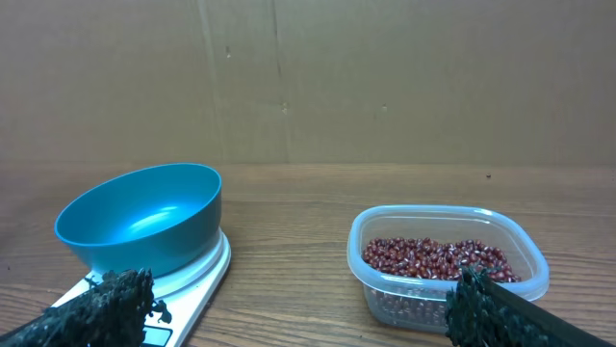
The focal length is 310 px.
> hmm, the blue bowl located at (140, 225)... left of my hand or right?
Left for the blue bowl located at (140, 225).
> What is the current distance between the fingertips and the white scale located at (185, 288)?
Around 266 mm, I'd say.
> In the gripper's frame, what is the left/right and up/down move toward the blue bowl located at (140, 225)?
Go 212 mm left and 154 mm down.
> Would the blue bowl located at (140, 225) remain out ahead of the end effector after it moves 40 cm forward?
no
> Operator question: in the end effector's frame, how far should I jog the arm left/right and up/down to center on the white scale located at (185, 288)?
You'd move 123 mm left and 168 mm down.
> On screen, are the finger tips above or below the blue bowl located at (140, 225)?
In the photo, the finger tips are below the blue bowl located at (140, 225).
